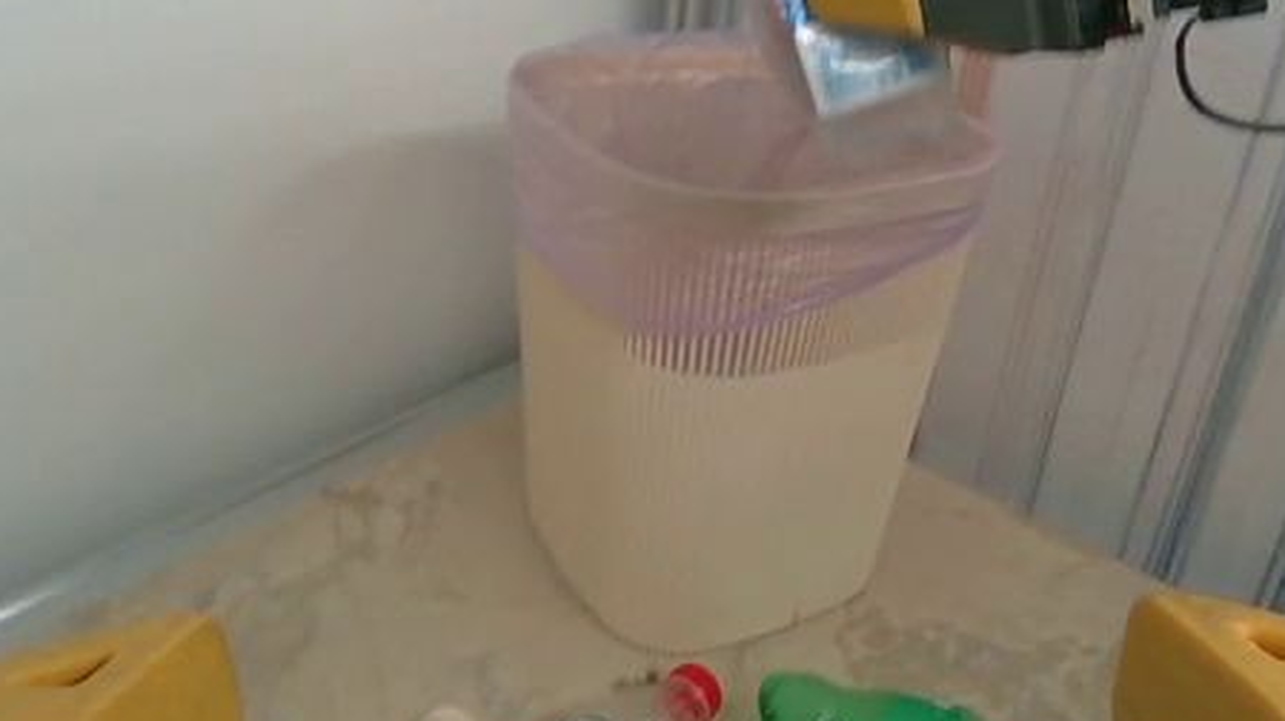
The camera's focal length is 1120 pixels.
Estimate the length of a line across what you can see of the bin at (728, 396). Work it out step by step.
True size ~ 24.0 cm
Edges: (523, 350), (943, 332)
Size in the image = sqrt((943 - 523)**2 + (350 - 332)**2) = 420 px
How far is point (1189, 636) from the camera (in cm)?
8.2
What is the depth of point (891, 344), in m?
0.58
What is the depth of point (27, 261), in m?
0.66
